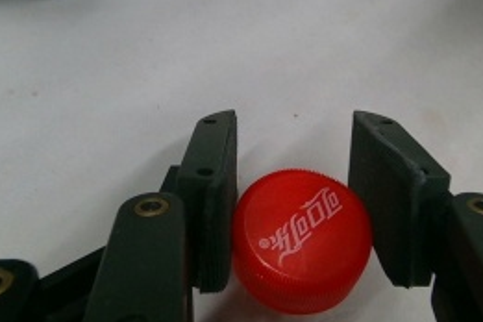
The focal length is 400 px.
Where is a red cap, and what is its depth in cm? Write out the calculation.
Location: (300, 241)
Endpoints: (302, 169), (302, 313)
Apparent size = 313 - 169 = 144 px
Actual size: about 3.1 cm
Distance = focal length * actual size / apparent size = 400 * 3.1 / 144 = 8.6 cm
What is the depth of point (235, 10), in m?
0.145
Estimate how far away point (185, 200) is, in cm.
7.8
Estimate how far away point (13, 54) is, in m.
0.121
